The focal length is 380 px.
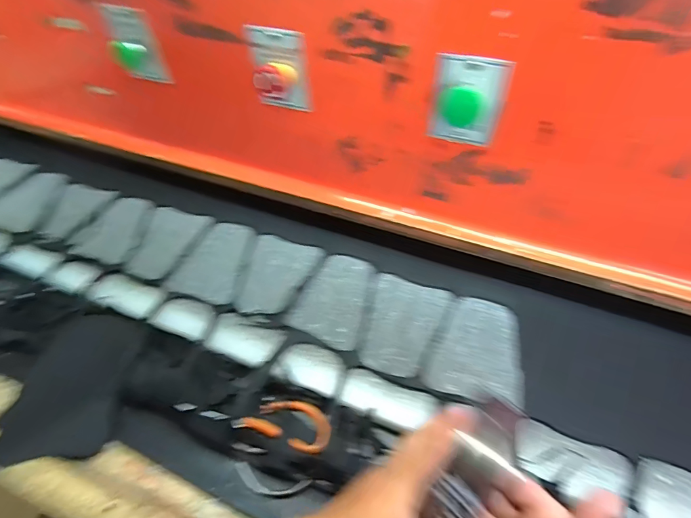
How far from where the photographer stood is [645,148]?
0.346 m

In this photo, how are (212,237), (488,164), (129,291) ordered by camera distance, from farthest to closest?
(212,237)
(129,291)
(488,164)

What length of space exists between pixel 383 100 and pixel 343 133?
0.252ft

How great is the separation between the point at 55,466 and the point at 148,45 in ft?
1.652

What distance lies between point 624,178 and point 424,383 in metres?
0.300

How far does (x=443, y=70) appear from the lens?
36.2 cm

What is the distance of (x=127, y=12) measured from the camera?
0.466m

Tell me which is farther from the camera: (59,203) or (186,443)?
(59,203)

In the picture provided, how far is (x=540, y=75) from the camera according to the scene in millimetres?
339

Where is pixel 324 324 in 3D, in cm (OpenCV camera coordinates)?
(-2.8, 8.8, 50.9)

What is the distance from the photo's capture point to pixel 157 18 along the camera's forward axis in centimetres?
45.6

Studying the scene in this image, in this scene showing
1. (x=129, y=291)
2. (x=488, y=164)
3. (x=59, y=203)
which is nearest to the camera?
(x=488, y=164)

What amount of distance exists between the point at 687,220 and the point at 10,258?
2.929 ft

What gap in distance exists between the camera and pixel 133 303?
0.538 metres

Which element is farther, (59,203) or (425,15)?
(59,203)

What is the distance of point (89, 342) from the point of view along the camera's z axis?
50.6 cm

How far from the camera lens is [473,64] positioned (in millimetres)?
350

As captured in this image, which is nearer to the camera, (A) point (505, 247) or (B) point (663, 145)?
(B) point (663, 145)

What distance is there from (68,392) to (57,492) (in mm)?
109

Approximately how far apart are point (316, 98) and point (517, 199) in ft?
0.857

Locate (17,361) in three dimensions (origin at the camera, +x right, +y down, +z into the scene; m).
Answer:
(-0.452, 0.140, 0.524)

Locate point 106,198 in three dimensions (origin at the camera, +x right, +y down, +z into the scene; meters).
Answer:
(-0.426, -0.108, 0.679)

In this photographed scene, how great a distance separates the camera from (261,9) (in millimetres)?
395
